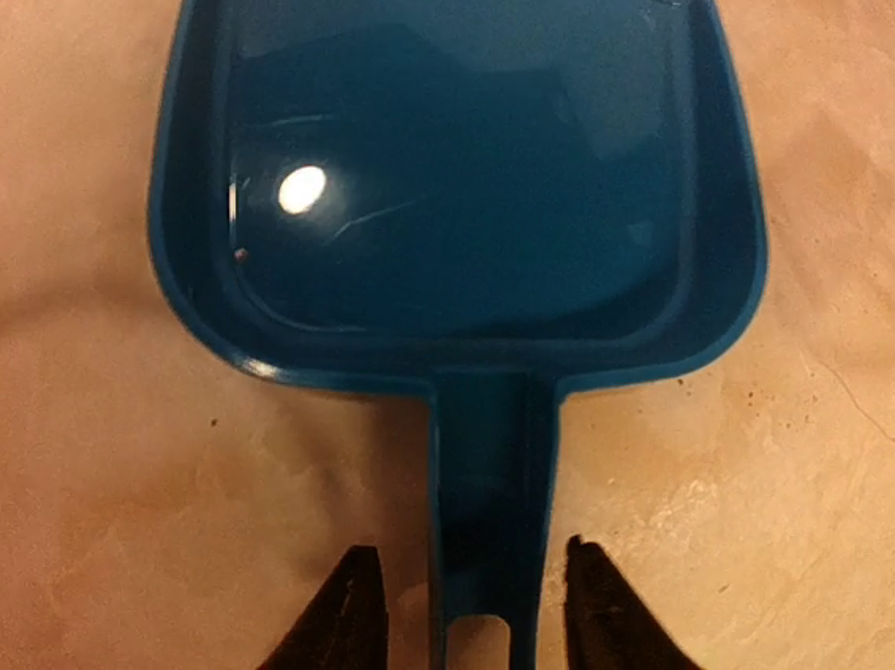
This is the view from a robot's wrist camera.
Shift the hand to face the blue plastic dustpan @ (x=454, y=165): how much over and up or down, in m? Return JSON. Count right and up as positive.

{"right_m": -0.004, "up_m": 0.061}

How much approach distance remains between the fingertips and the blue plastic dustpan, in m? Return JSON.

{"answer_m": 0.050}

